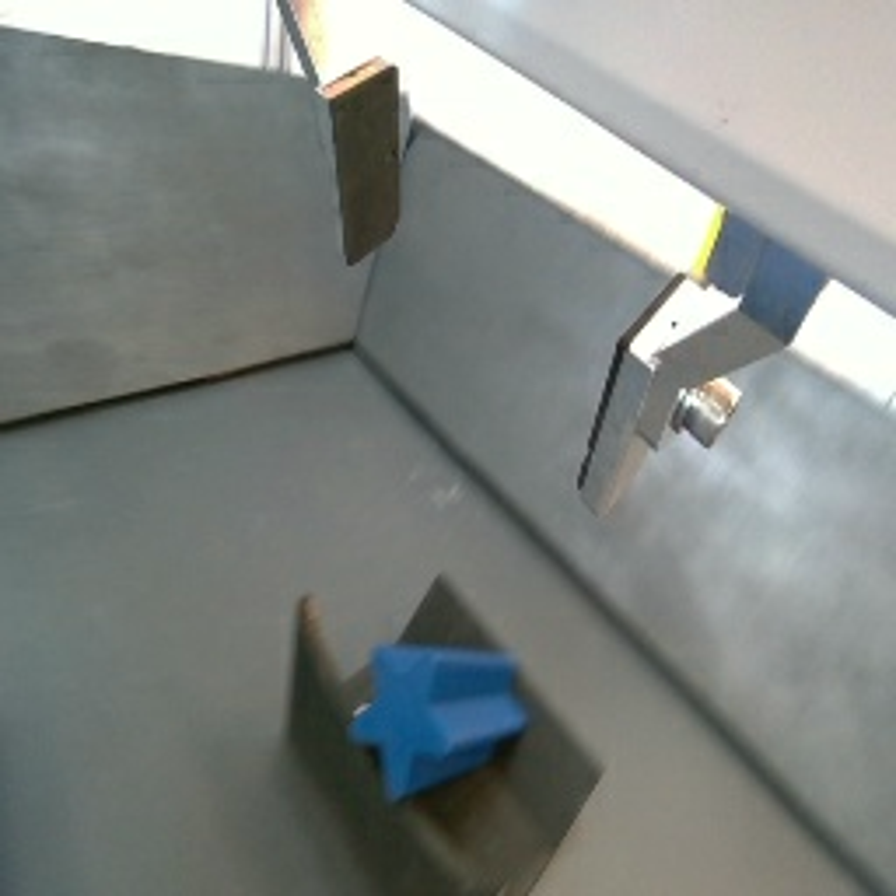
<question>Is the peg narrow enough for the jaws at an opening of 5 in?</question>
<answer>yes</answer>
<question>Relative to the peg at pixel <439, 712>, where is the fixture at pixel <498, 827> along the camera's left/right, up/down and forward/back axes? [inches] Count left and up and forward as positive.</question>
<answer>-1.2, -2.5, +2.3</answer>
